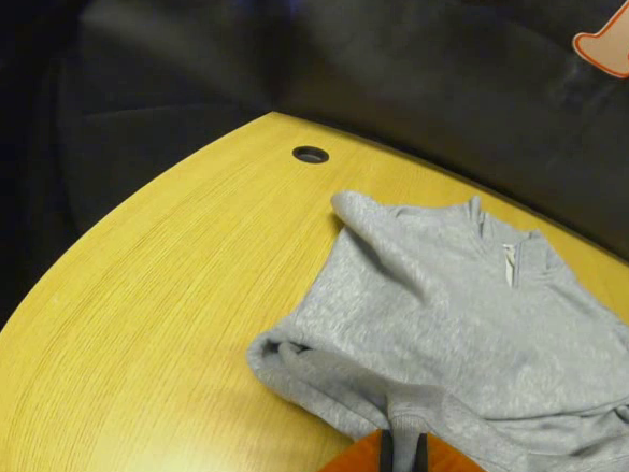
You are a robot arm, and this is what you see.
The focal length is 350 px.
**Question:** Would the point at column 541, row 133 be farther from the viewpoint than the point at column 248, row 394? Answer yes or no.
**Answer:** yes

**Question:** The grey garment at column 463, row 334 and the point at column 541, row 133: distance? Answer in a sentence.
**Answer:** The real-world distance between the grey garment at column 463, row 334 and the point at column 541, row 133 is approximately 15.5 inches.

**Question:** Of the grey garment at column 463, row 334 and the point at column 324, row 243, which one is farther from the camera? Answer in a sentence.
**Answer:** Of the point at column 324, row 243 and the grey garment at column 463, row 334, the one farther from the camera is the point at column 324, row 243.

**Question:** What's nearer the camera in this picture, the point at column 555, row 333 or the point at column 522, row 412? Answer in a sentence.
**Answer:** When the point at column 555, row 333 and the point at column 522, row 412 are compared by distance to the camera, the closer is the point at column 522, row 412.

